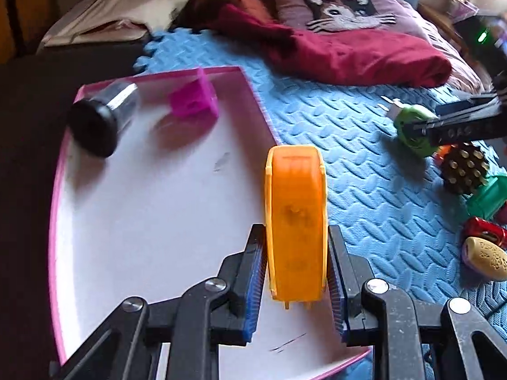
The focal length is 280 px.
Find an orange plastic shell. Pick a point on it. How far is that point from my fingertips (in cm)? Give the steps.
Where the fingertips would meet: at (293, 231), depth ≈ 13.1 cm
Orange plastic shell: at (295, 179), depth ≈ 11.1 cm
Ahead = object depth - fingertip depth = 11.1 - 13.1 = -2.0 cm
Right of the fingertips ≈ 0.1 cm
Down from the fingertips ≈ -2.7 cm
Straight-line distance = √(ahead² + right² + down²) = √((-2.0)² + 0.1² + (-2.7)²) = 3.4 cm
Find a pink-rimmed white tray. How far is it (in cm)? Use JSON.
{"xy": [145, 222], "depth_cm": 18.6}
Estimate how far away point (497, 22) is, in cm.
17.1
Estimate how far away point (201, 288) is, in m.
0.077
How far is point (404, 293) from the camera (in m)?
0.072
